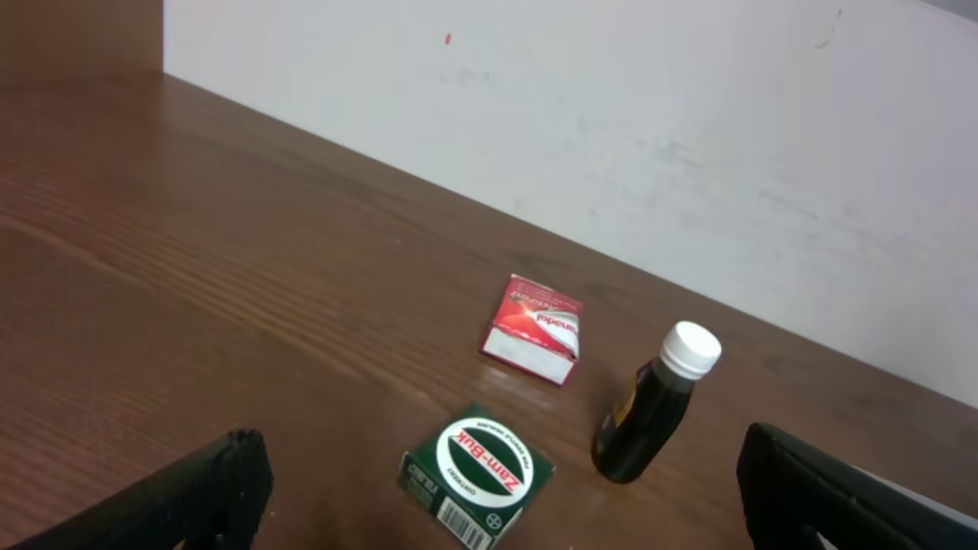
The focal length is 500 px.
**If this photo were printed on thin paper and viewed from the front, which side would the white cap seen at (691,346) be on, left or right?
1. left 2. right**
2. right

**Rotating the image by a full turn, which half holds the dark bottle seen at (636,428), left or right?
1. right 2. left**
1. right

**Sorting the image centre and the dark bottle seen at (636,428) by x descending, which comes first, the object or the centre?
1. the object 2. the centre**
1. the object

